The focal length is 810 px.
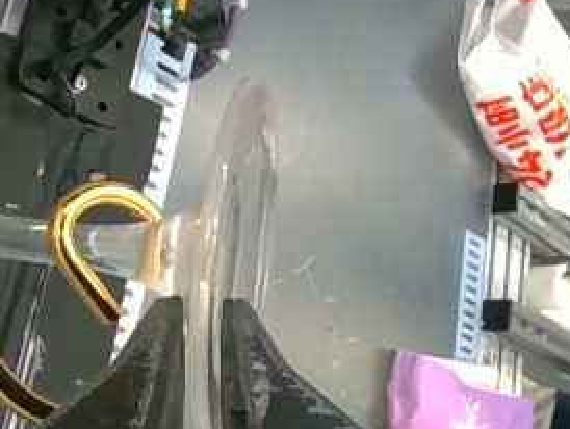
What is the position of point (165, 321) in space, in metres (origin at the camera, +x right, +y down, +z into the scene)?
(-0.018, 0.016, 0.124)

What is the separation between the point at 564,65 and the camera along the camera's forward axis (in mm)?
780

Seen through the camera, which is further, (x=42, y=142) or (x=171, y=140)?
(x=171, y=140)

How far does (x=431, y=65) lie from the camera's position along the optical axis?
0.73 metres

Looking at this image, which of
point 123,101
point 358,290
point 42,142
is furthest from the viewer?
point 358,290

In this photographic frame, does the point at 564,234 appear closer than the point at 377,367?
No

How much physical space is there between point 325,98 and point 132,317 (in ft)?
0.79

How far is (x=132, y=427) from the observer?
0.09 m

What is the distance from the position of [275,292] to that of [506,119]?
31.3cm

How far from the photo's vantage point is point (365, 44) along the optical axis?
25.78 inches

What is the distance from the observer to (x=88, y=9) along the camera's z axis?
43.9 centimetres

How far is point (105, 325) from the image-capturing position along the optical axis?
0.44 meters

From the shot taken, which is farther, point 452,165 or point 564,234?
point 564,234

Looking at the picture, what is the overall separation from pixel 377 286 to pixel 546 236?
254 millimetres

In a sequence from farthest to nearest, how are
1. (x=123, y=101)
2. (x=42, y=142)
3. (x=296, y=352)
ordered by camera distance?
1. (x=296, y=352)
2. (x=123, y=101)
3. (x=42, y=142)

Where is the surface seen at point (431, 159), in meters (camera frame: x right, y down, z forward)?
(0.125, -0.047, 0.710)

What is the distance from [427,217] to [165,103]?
290 millimetres

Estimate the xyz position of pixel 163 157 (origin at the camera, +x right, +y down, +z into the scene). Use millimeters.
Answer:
(-73, -34, 484)

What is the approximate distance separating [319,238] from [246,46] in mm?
145

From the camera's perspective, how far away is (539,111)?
74.4 cm

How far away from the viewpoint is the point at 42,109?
1.390ft

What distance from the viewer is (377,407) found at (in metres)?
0.62
